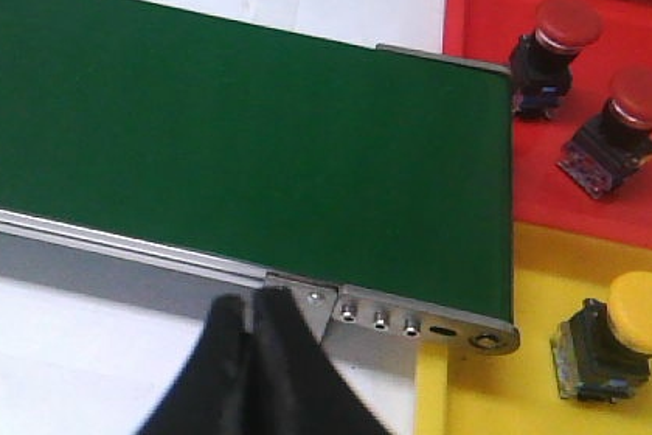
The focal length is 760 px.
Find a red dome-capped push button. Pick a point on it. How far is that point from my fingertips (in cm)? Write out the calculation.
Where the fingertips would meet: at (264, 353), depth ≈ 11.7 cm
Red dome-capped push button: at (568, 25), depth ≈ 43.6 cm
Ahead = object depth - fingertip depth = 43.6 - 11.7 = 31.9 cm
Right of the fingertips ≈ 18.1 cm
Down from the fingertips ≈ -9.9 cm
Distance = √(ahead² + right² + down²) = √(31.9² + 18.1² + (-9.9)²) = 38.0 cm
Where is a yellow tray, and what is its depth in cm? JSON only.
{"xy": [492, 418], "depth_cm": 37.7}
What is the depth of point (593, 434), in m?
0.376
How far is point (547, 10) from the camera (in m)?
0.442
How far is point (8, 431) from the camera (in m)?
0.359
